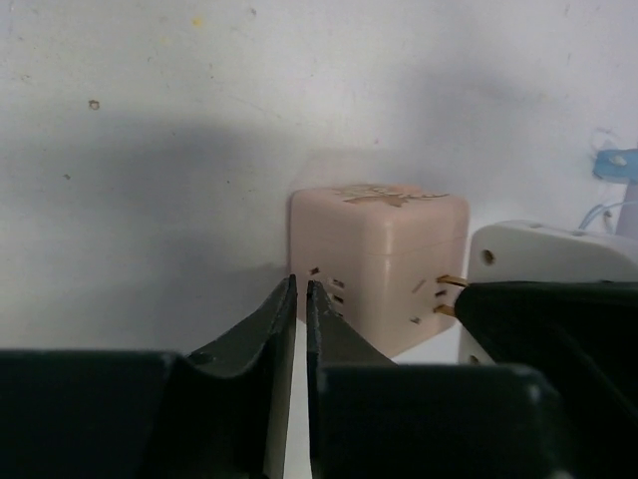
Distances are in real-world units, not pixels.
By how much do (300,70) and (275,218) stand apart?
0.061 metres

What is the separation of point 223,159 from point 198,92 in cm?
2.4

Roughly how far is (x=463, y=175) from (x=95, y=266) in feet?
0.696

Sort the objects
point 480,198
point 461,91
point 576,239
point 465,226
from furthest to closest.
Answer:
1. point 480,198
2. point 461,91
3. point 465,226
4. point 576,239

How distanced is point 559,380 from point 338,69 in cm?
14.2

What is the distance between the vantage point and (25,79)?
10.4 cm

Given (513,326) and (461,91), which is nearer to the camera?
(513,326)

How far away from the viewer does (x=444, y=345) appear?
28.4cm

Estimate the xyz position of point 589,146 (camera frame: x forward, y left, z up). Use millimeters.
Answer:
(379, -267, 94)

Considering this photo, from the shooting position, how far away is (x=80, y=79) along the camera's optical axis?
0.366 ft

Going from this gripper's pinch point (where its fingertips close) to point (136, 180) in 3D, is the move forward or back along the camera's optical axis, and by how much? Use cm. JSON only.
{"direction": "back", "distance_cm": 2.2}

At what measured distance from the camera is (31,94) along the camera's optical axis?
106mm

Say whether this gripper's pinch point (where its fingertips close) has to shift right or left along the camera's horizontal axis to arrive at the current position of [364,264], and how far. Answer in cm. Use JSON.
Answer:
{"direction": "right", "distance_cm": 2.2}

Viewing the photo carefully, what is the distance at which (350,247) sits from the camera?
0.446 ft

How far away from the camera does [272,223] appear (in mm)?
165

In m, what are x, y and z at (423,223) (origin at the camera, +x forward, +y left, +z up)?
(0.136, -0.037, 0.007)

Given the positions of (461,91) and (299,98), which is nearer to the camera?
(299,98)

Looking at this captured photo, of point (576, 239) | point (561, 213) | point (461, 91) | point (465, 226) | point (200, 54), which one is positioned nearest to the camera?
point (576, 239)

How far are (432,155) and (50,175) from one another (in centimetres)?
18.4

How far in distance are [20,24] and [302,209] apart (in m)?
0.100

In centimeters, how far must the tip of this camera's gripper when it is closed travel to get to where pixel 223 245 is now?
3.5

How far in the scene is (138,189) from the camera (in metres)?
0.128

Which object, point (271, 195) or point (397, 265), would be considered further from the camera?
point (271, 195)

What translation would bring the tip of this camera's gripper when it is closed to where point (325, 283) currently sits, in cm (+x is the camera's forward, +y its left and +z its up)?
(0.1, -0.9, 0.2)

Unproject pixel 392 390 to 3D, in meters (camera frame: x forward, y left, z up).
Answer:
(0.032, -0.006, -0.012)

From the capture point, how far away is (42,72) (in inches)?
4.18

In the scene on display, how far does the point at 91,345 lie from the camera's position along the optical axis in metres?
0.130
